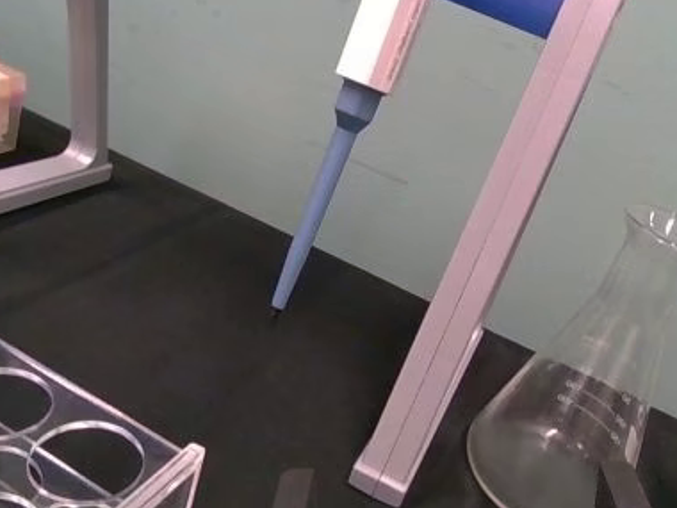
**Please tell me the depth of point <492, 450> as seen from the camera.**
32.4 cm or so.

**Of the two, point <508, 471> and point <631, 141>, which is closest to the camera?**
I'd say point <508, 471>.

**depth of point <250, 141>**
It's 81.1 cm away.

**Taking depth into account, what's the distance between point <515, 186> and point <253, 323>?**
Just about 18.5 cm.

**Is it point <196, 277> or point <515, 186> that's farther from the camera?**
I think point <196, 277>.

**Please tell me the depth of point <253, 323> as seen from the camera.**
About 40.3 cm.

**Distance of point <631, 141> relative to point <196, 277>?**
Just about 42.8 cm.

